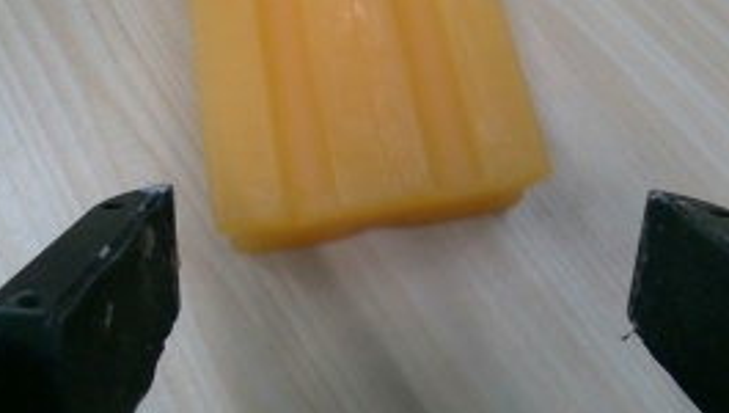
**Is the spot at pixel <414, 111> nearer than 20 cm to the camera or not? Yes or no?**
Yes

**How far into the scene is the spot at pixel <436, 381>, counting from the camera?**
It's about 14.6 cm away.

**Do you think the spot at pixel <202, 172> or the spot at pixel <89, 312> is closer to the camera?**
The spot at pixel <89, 312> is closest.

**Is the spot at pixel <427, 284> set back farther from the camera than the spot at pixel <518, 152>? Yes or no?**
Yes

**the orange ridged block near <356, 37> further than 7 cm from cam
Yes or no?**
Yes

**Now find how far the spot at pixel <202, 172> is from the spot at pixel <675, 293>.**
It comes to 11.3 cm.

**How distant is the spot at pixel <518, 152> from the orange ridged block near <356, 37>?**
4.4 cm

